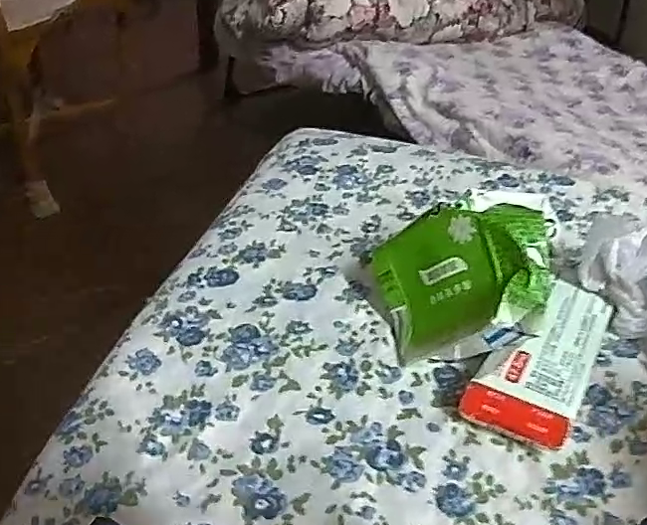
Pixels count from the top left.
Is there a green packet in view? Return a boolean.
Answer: True
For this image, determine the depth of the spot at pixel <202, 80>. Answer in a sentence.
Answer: Measured from the camera, the spot at pixel <202, 80> is 1905 mm away.
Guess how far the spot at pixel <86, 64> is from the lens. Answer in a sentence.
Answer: The camera's distance to the spot at pixel <86, 64> comes out to 2040 mm.
